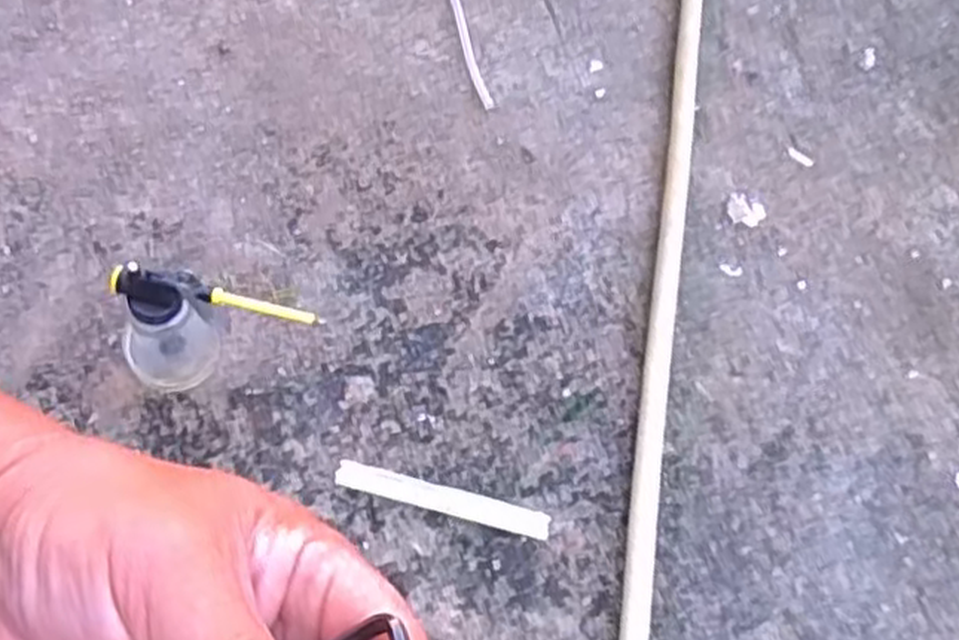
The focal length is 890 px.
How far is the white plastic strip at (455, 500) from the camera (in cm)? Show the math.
Edges: (336, 471), (550, 530)
True size ≈ 18.1 cm
Apparent size = √((550 - 336)² + (530 - 471)²) = 222 px
Distance from the camera = focal length × true size / apparent size = 890 × 18.1 / 222 = 72.6 cm
